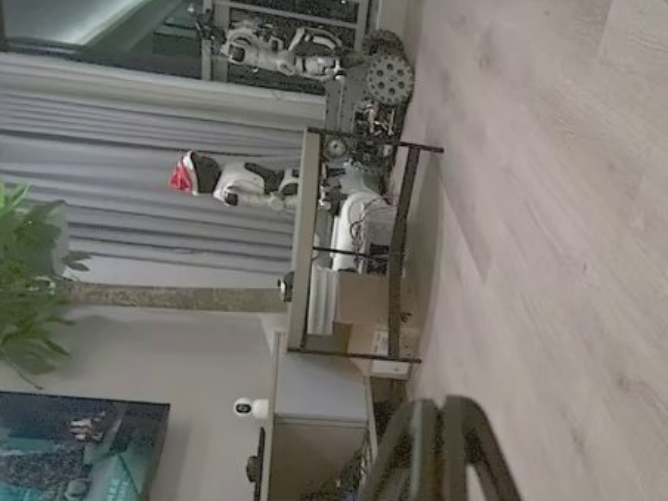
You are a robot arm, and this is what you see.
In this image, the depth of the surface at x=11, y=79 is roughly 386.9 cm.
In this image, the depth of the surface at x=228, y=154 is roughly 386.8 cm.
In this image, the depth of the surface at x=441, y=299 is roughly 229.1 cm.
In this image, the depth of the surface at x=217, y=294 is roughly 319.4 cm.
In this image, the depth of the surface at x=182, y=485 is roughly 260.5 cm.
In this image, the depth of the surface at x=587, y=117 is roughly 124.1 cm.
